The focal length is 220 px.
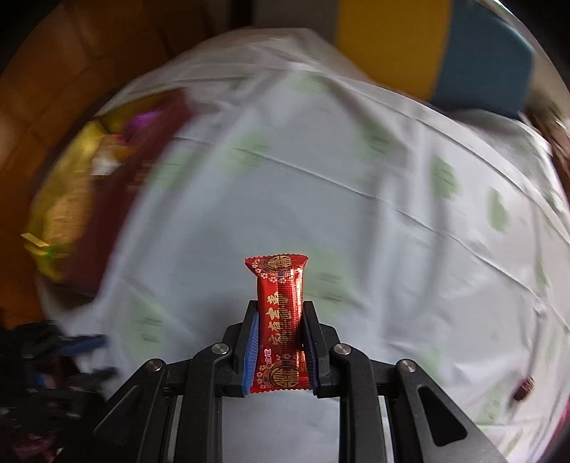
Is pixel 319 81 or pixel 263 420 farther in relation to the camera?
pixel 319 81

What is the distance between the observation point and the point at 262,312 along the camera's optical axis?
10.9 cm

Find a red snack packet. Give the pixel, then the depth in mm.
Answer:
(280, 321), 108 mm

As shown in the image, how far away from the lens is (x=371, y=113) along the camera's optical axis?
0.229m

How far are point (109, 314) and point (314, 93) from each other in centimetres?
38.3

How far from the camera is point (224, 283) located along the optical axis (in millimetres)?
173

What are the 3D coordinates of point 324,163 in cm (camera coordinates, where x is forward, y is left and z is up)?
(21.1, -4.5, 8.8)

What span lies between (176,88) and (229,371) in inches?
13.50

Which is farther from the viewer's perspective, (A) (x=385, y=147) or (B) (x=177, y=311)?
(A) (x=385, y=147)

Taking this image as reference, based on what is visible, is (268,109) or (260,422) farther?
(268,109)

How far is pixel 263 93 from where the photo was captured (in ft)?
0.832

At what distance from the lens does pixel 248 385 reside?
71mm

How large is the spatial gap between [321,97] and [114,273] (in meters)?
0.345

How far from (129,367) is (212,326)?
0.345 ft

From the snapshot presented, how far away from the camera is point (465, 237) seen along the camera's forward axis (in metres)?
0.173

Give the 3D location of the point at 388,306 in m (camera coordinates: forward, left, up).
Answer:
(0.158, -0.089, -0.047)

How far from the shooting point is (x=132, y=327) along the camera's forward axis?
16.3 centimetres

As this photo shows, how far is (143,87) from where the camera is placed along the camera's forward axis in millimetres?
380
